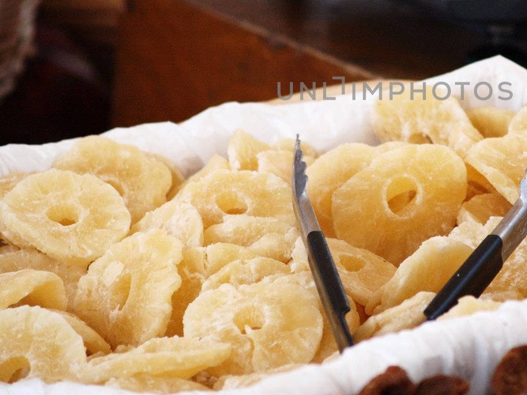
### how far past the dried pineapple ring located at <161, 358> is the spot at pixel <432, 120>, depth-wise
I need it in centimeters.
Approximately 28.3 centimetres.

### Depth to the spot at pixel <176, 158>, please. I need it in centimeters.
Approximately 114.3 centimetres.

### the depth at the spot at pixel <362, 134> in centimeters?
Approximately 117.4 centimetres.

